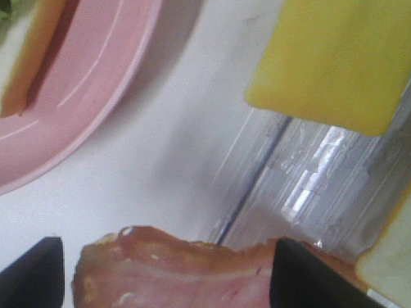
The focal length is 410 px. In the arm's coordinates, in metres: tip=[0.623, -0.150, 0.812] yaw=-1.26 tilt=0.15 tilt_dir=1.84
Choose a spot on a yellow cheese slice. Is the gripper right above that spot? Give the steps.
Yellow cheese slice: at (341, 54)
Going straight down, the gripper lands at: (169, 268)
Error right in the picture: about 0.045 m
Error up in the picture: about 0.060 m
Picture right, in the arm's axes = (cos(yaw), sin(yaw)) = (cos(-1.26), sin(-1.26)) = (0.306, -0.952)
Picture up, in the arm's axes = (-sin(yaw), cos(yaw)) = (0.952, 0.306)
Move = error right * picture right + error up * picture up = 0.045 * (0.306, -0.952) + 0.060 * (0.952, 0.306) = (0.071, -0.024) m
Goal = tip + move = (0.623, -0.150) + (0.071, -0.024) = (0.694, -0.174) m
Length of the move = sqrt(0.071^2 + (-0.024)^2) = 0.075 m
Lined up (within 0.02 m)? 0.075 >= 0.02, so no
